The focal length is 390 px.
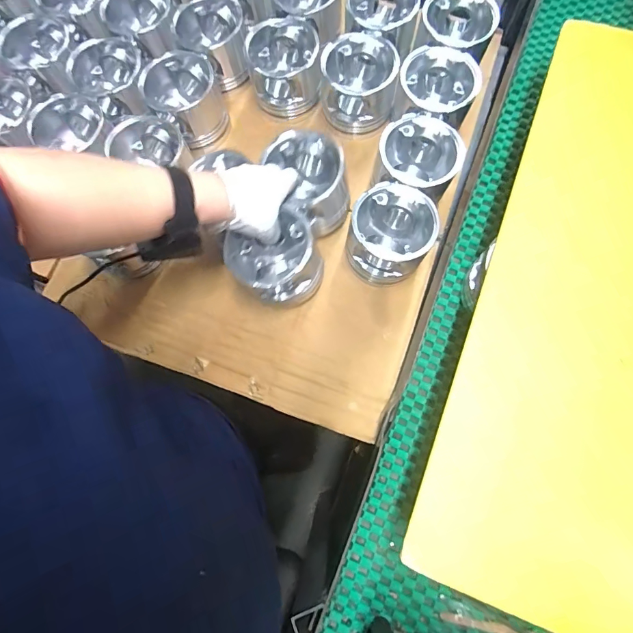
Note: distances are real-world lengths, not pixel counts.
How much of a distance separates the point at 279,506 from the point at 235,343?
0.809 meters

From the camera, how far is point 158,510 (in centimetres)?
41.0

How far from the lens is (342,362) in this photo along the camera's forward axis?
1.813ft

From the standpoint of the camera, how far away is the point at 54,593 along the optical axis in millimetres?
355

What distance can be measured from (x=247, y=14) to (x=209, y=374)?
0.593m

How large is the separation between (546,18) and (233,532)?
865 millimetres

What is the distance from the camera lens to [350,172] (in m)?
0.666

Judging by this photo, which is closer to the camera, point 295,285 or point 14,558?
point 14,558

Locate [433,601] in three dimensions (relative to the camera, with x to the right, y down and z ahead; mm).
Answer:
(130, 319, 437)

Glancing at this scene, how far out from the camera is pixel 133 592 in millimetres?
368

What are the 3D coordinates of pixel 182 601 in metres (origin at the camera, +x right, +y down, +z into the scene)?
(-0.125, 0.267, 0.366)

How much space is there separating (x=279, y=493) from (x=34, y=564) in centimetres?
90.7

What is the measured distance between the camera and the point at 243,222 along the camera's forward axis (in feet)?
1.429

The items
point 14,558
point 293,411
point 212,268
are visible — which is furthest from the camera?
point 212,268

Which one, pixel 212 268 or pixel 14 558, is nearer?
pixel 14 558

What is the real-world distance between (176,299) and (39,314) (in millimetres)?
399

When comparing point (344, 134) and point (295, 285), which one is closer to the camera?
point (295, 285)

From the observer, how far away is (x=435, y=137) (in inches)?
21.78

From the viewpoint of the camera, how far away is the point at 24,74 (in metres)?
0.605

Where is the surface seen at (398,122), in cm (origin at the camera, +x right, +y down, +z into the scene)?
(11.5, -27.1, 54.6)

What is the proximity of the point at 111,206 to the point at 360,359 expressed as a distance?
14.06 inches

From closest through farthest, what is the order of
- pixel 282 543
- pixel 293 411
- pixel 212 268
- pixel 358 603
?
pixel 358 603, pixel 293 411, pixel 212 268, pixel 282 543

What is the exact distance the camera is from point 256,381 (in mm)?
552
